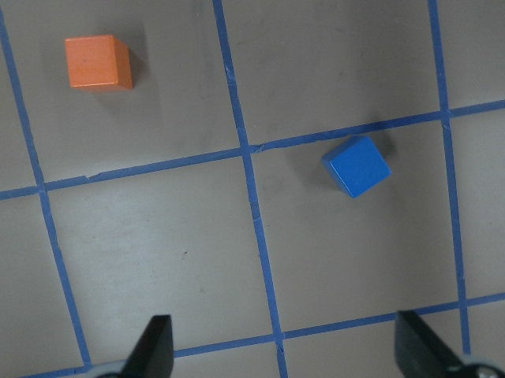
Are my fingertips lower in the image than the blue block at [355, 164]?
yes

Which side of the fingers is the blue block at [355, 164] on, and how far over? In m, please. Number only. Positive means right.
0.093

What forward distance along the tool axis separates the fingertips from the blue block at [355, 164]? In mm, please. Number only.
232

